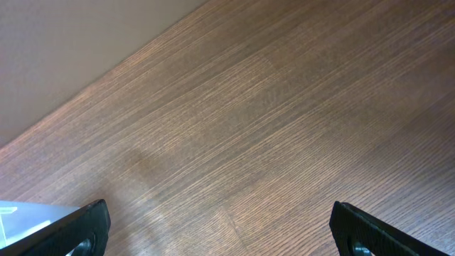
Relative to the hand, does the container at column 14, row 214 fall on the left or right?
Left

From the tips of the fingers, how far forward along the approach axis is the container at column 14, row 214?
177 millimeters

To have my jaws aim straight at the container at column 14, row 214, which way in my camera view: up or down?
Down

